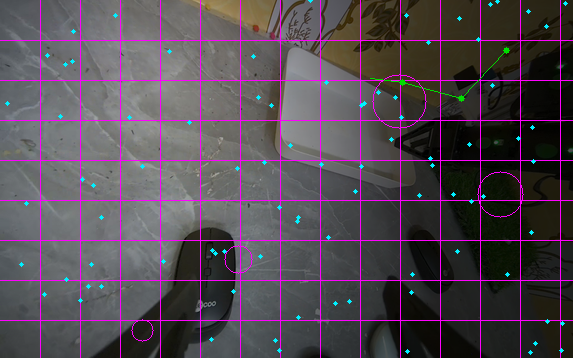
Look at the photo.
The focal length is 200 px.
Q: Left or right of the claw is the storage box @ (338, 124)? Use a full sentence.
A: From the hand's current position, the storage box @ (338, 124) is to the right.
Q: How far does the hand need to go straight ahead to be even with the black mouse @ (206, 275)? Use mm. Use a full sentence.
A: Only counting the approach direction, the black mouse @ (206, 275) is forward of the fingertip plane by 71 mm.
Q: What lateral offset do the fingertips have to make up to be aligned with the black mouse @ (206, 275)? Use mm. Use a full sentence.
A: The lateral move that lines the hand up with the black mouse @ (206, 275) is 80 mm to the left.
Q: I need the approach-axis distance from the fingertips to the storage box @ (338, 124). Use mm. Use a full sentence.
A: To be level with the storage box @ (338, 124), the gripper must still advance 328 mm.
